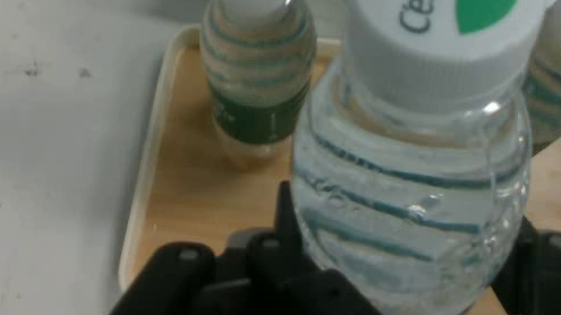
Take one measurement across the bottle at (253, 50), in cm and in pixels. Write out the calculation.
Actual span: about 5.7 cm
Edge pixels: (203, 60), (316, 38)
Span in pixels = sqrt((316 - 203)^2 + (60 - 38)^2) = 115 px
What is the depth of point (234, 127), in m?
0.397
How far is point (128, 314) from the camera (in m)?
0.110
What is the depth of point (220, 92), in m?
0.359
